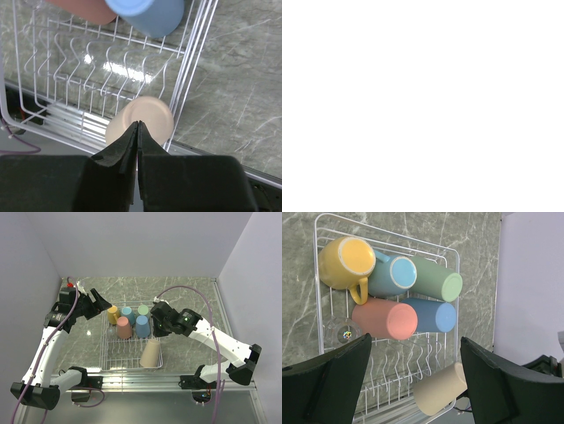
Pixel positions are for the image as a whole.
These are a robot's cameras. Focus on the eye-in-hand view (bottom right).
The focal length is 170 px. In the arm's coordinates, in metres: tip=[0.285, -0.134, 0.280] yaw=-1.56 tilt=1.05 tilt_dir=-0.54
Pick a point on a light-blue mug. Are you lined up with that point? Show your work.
Light-blue mug: pixel (394, 276)
Spot straight below the gripper: (346, 325)
Error right in the picture ≈ 0.069 m
Error up in the picture ≈ 0.083 m
Picture right, in the arm's axes = (cos(yaw), sin(yaw)) = (cos(-1.56), sin(-1.56)) = (0.011, -1.000)
Picture up, in the arm's axes = (-sin(yaw), cos(yaw)) = (1.000, 0.011)
Move = error right × picture right + error up × picture up = 0.069 × (0.011, -1.000) + 0.083 × (1.000, 0.011) = (0.084, -0.068) m
Target = tip + move = (0.285, -0.134) + (0.084, -0.068) = (0.369, -0.202) m
Distance to move = √(0.084² + (-0.068)²) = 0.108 m
Lined up (within 0.02 m)? 0.108 ≥ 0.02, so no
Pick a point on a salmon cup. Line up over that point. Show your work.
Salmon cup: pixel (385, 319)
Spot straight below the gripper: (346, 325)
Error right in the picture ≈ 0.042 m
Error up in the picture ≈ 0.011 m
Picture right, in the arm's axes = (cos(yaw), sin(yaw)) = (cos(-1.56), sin(-1.56)) = (0.011, -1.000)
Picture up, in the arm's axes = (-sin(yaw), cos(yaw)) = (1.000, 0.011)
Move = error right × picture right + error up × picture up = 0.042 × (0.011, -1.000) + 0.011 × (1.000, 0.011) = (0.011, -0.042) m
Target = tip + move = (0.285, -0.134) + (0.011, -0.042) = (0.296, -0.176) m
Distance to move = √(0.011² + (-0.042)²) = 0.043 m
Lined up to begin with (within 0.02 m)? 0.043 ≥ 0.02, so no
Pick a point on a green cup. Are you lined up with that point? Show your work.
Green cup: pixel (438, 282)
Spot straight below the gripper: (346, 325)
Error right in the picture ≈ 0.150 m
Error up in the picture ≈ 0.077 m
Picture right, in the arm's axes = (cos(yaw), sin(yaw)) = (cos(-1.56), sin(-1.56)) = (0.011, -1.000)
Picture up, in the arm's axes = (-sin(yaw), cos(yaw)) = (1.000, 0.011)
Move = error right × picture right + error up × picture up = 0.150 × (0.011, -1.000) + 0.077 × (1.000, 0.011) = (0.079, -0.149) m
Target = tip + move = (0.285, -0.134) + (0.079, -0.149) = (0.364, -0.283) m
Distance to move = √(0.079² + (-0.149)²) = 0.169 m
Lined up (within 0.02 m)? 0.169 ≥ 0.02, so no
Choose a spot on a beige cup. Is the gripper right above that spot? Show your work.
Beige cup: pixel (440, 393)
Spot straight below the gripper: (346, 325)
Error right in the picture ≈ 0.174 m
Error up in the picture ≈ -0.150 m
Picture right, in the arm's axes = (cos(yaw), sin(yaw)) = (cos(-1.56), sin(-1.56)) = (0.011, -1.000)
Picture up, in the arm's axes = (-sin(yaw), cos(yaw)) = (1.000, 0.011)
Move = error right × picture right + error up × picture up = 0.174 × (0.011, -1.000) + (-0.150) × (1.000, 0.011) = (-0.148, -0.176) m
Target = tip + move = (0.285, -0.134) + (-0.148, -0.176) = (0.137, -0.310) m
Distance to move = √((-0.148)² + (-0.176)²) = 0.230 m
Lined up (within 0.02 m)? 0.230 ≥ 0.02, so no
